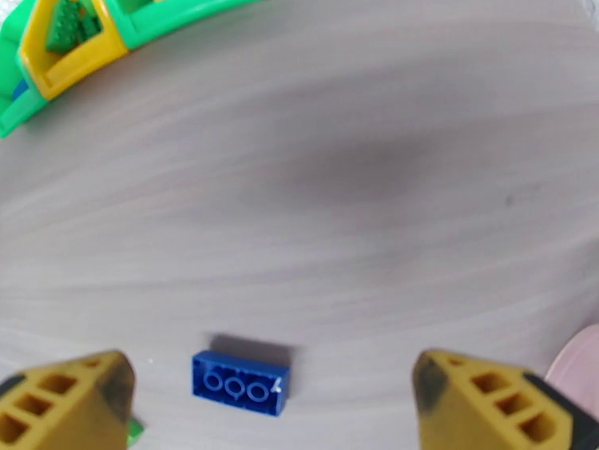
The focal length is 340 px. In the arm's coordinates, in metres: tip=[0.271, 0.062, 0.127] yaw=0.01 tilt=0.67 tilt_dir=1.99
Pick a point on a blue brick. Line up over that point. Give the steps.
Blue brick: pixel (241, 384)
Spot straight below the gripper: (338, 309)
Gap right in the picture ≈ -0.057 m
Gap up in the picture ≈ -0.049 m
Picture right, in the arm's axes = (cos(yaw), sin(yaw)) = (cos(0.01), sin(0.01)) = (1.000, 0.010)
Picture up, in the arm's axes = (-sin(yaw), cos(yaw)) = (-0.010, 1.000)
Move = gap right * picture right + gap up * picture up = -0.057 * (1.000, 0.010) + (-0.049) * (-0.010, 1.000) = (-0.057, -0.050) m
Target = tip + move = (0.271, 0.062) + (-0.057, -0.050) = (0.214, 0.012) m
Distance to move = sqrt((-0.057)^2 + (-0.050)^2) = 0.076 m
Lined up already (within 0.02 m)? 0.076 >= 0.02, so no
